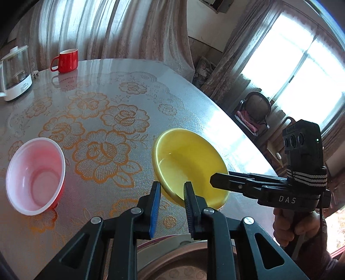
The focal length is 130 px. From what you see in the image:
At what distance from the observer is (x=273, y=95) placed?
1534mm

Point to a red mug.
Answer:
[67,60]

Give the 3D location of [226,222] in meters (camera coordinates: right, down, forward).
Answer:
(0.032, 0.042, 0.064)

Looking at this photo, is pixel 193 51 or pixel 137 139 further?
pixel 193 51

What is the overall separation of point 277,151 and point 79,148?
2293 millimetres

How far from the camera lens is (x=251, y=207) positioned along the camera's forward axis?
10.15 inches

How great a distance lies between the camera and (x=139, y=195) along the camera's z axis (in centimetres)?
19.5

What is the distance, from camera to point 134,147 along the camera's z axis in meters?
0.24

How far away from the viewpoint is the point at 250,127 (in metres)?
1.57

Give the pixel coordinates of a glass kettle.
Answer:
(15, 73)

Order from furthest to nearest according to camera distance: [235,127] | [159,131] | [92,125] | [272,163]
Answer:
[272,163] > [235,127] > [159,131] > [92,125]

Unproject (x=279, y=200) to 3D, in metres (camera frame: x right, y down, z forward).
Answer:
(0.099, 0.047, 0.085)

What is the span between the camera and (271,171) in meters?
0.40

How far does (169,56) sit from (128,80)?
1.38 m

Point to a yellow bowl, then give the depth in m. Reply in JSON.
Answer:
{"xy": [189, 164], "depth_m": 0.195}

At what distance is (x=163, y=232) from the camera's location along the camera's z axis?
16.9 cm

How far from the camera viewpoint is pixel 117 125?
262 mm

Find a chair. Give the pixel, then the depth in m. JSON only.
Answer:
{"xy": [256, 108], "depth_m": 1.672}

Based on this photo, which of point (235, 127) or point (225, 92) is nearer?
point (235, 127)

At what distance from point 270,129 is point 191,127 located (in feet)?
6.42

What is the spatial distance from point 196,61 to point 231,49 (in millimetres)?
807
